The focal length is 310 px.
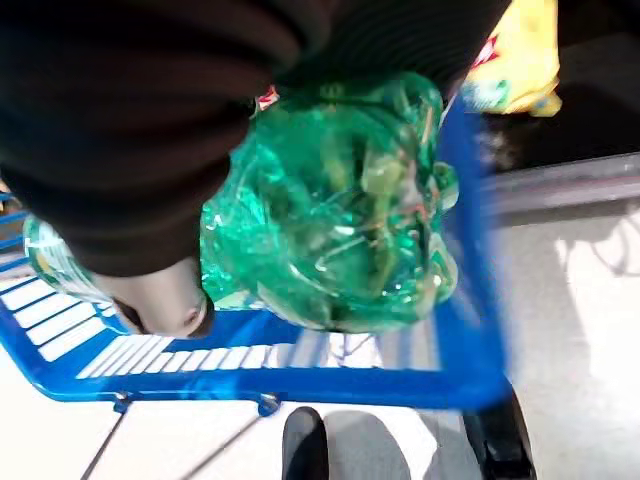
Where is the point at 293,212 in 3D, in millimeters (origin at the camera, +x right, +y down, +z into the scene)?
(-4, -14, 100)

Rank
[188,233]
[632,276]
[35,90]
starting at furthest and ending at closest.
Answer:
1. [632,276]
2. [188,233]
3. [35,90]

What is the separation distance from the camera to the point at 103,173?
5.1 cm

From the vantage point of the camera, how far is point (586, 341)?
0.478 meters

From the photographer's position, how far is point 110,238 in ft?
0.205

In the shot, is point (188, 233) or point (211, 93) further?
point (188, 233)

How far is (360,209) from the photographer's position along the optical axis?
93mm

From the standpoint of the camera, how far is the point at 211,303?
4.51 inches

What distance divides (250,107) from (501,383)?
0.560 feet

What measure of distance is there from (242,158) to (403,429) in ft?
1.922

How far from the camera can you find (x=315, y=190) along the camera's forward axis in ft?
0.318

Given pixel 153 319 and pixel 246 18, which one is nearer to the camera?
pixel 246 18

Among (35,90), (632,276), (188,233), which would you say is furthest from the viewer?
(632,276)

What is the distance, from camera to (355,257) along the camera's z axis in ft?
0.324

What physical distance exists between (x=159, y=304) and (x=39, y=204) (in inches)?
1.57

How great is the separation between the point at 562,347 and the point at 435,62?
57.4cm

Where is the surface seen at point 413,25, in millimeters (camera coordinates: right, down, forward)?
(25, -54, 74)

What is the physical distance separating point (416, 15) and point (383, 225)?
51 mm

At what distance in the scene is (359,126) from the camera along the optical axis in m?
0.090

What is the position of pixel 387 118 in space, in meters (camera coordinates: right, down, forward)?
(0.024, -0.039, 0.090)

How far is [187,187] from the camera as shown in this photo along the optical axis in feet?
0.207

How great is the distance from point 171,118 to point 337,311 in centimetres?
7.9
